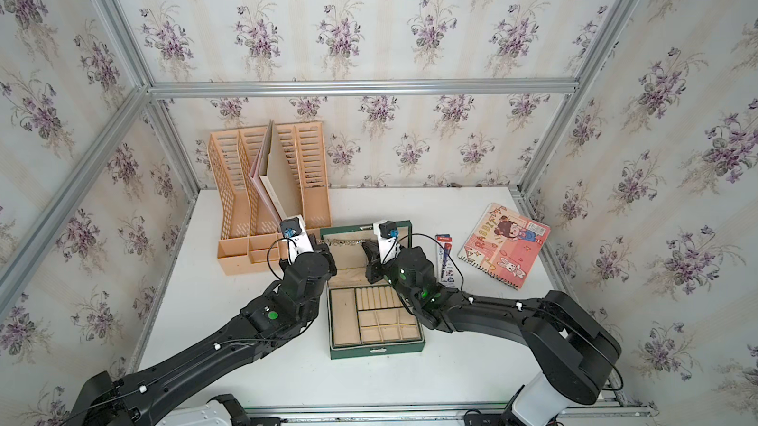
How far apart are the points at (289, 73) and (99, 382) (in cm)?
83.2
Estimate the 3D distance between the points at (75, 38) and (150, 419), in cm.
77.5
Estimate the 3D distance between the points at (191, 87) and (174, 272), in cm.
52.9
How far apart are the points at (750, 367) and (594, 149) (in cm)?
57.7
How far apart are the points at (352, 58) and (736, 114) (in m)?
0.80
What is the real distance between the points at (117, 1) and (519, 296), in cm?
125.5
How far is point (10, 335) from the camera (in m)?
0.59
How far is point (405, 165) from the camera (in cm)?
121.4
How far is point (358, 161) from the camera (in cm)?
119.0
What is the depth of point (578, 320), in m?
0.48
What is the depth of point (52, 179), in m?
0.70
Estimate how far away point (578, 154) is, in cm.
102.2
